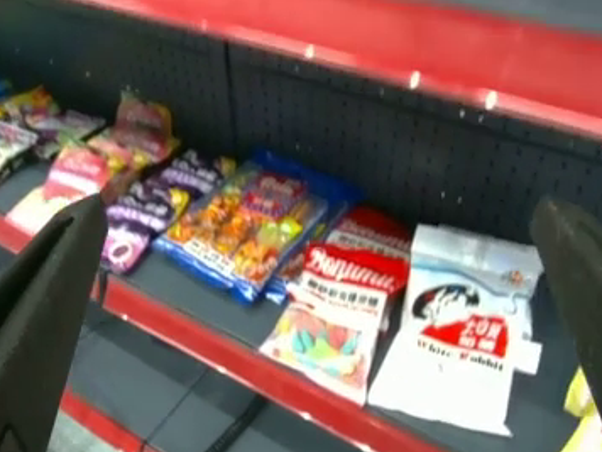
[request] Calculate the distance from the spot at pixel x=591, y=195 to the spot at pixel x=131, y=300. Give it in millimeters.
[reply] The distance is about 561 mm.
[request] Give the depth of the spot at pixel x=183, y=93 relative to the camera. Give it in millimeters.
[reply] Depth: 873 mm.
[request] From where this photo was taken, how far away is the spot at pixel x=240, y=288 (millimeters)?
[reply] Close to 664 mm.
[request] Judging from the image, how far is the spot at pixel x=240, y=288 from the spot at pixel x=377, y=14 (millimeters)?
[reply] Just about 428 mm.
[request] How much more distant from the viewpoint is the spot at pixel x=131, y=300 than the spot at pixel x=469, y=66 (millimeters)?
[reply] The spot at pixel x=131, y=300 is 420 mm farther back.
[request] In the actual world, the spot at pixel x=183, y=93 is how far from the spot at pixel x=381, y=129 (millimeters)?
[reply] Roughly 334 mm in a straight line.
